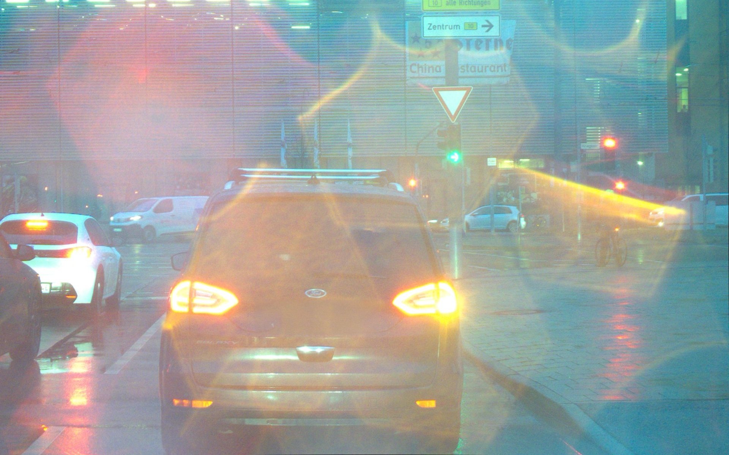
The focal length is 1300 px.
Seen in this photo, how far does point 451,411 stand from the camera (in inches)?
283

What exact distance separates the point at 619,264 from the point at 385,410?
2487 cm

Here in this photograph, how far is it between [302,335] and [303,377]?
0.24 meters

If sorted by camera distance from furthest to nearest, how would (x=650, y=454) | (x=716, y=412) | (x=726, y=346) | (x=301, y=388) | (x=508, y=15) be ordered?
(x=508, y=15), (x=726, y=346), (x=716, y=412), (x=650, y=454), (x=301, y=388)

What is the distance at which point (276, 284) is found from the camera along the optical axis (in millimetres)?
7190

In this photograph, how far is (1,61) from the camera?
25530 mm

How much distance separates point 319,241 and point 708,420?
365 cm

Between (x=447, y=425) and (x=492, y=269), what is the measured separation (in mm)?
894

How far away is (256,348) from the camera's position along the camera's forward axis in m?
7.16

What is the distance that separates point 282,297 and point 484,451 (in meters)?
1.40

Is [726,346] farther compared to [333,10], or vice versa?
[333,10]

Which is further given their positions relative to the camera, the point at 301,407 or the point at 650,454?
the point at 650,454

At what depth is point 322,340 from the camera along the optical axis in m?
7.16

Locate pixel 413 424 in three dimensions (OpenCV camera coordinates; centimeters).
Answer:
(28, 111, 720)

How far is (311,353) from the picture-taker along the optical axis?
7115mm

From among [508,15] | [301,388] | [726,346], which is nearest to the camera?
[301,388]

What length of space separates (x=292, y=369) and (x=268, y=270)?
1.84 feet

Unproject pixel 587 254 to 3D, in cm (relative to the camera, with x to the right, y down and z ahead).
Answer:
(464, 66, 2675)

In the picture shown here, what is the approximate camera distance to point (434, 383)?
23.7 feet

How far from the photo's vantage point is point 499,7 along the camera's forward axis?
1051 inches

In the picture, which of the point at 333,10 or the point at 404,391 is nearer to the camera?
the point at 404,391

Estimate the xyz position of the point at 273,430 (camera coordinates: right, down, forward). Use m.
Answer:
(-0.48, 1.12, 7.06)

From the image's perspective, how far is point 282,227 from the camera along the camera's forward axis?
715 centimetres
